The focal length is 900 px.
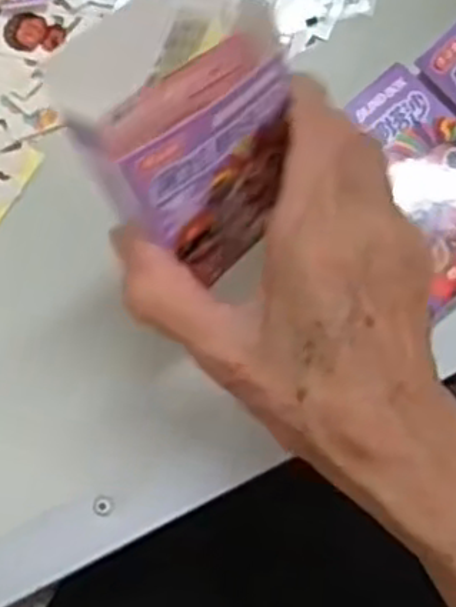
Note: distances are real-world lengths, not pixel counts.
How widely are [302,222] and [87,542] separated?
0.176 meters

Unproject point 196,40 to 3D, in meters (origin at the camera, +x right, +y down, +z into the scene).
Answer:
(-0.010, -0.083, 0.277)

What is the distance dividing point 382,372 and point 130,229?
0.095 m

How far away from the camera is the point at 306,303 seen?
0.911 ft

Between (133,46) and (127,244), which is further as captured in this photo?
(127,244)

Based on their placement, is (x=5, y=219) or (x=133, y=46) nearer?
(x=133, y=46)

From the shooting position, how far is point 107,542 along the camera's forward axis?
37.5 centimetres

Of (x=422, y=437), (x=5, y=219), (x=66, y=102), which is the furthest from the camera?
(x=5, y=219)

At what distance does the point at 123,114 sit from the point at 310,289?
80mm

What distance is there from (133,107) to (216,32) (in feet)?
0.117

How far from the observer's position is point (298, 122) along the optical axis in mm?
287

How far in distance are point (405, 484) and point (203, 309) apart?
8.4 centimetres

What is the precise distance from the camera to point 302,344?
28.3cm

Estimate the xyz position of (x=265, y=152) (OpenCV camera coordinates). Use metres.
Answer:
(0.013, -0.053, 0.307)

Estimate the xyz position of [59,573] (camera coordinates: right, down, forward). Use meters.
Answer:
(-0.067, 0.107, 0.374)

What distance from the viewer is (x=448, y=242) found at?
36.2 cm

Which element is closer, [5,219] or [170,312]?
[170,312]

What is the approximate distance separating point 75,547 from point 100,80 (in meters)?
0.199

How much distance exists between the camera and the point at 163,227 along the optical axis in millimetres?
298

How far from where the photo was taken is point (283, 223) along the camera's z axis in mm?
277

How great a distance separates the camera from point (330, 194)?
281 millimetres

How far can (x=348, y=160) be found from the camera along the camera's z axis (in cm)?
28.9

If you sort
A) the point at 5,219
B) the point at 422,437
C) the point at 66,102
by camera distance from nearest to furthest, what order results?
the point at 66,102 < the point at 422,437 < the point at 5,219
